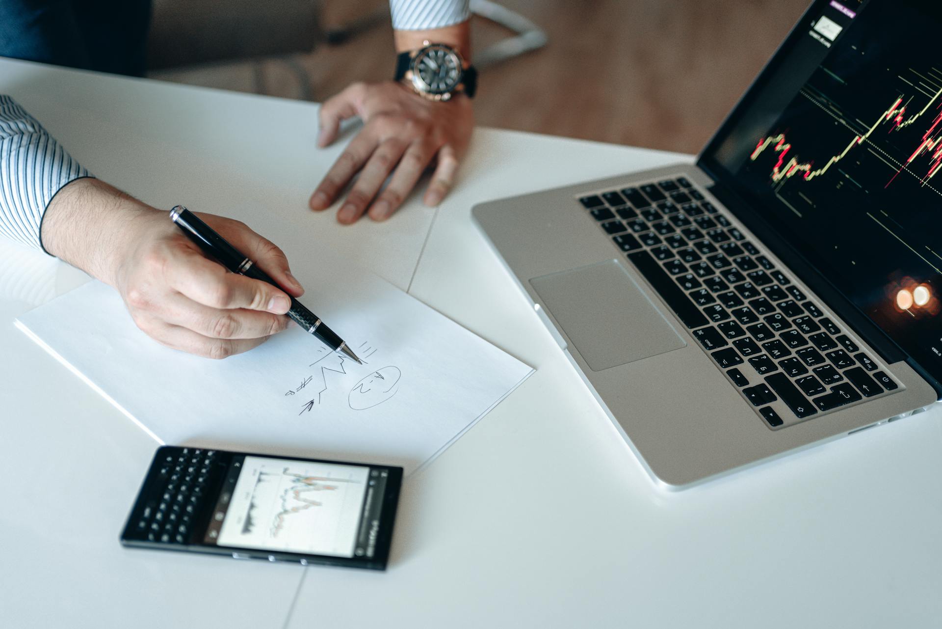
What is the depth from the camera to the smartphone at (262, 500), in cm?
49.0
